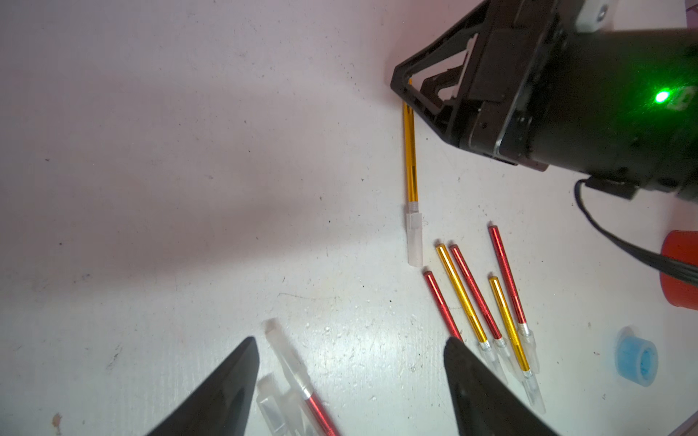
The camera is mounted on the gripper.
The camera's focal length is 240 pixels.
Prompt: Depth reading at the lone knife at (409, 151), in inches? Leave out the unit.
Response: 8.0

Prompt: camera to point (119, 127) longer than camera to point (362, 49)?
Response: no

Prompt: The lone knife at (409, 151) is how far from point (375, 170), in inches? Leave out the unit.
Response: 1.4

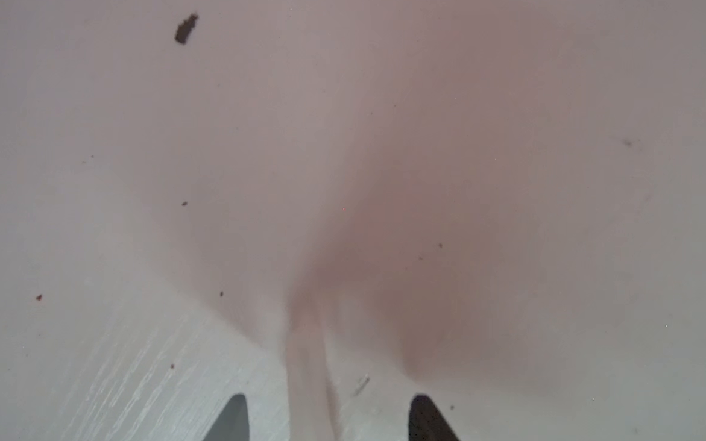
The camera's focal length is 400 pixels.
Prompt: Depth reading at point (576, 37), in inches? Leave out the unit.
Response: 3.9

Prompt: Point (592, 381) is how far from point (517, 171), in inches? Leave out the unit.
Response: 2.1

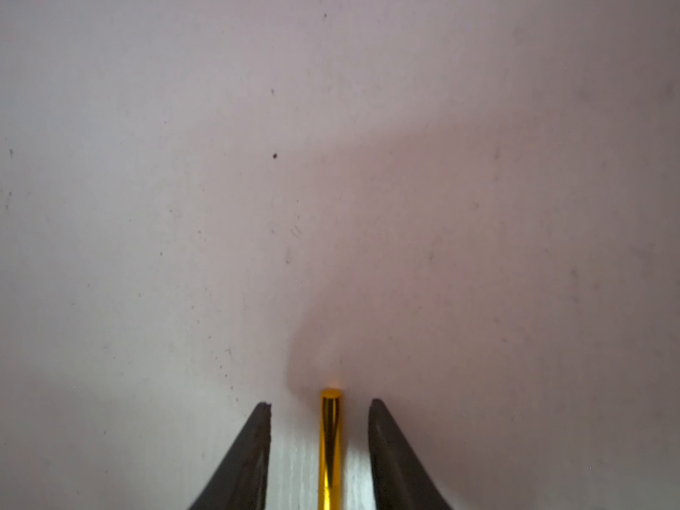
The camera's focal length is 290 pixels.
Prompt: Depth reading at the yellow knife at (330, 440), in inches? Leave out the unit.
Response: 4.0

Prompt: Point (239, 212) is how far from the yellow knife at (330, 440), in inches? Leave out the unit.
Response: 3.5

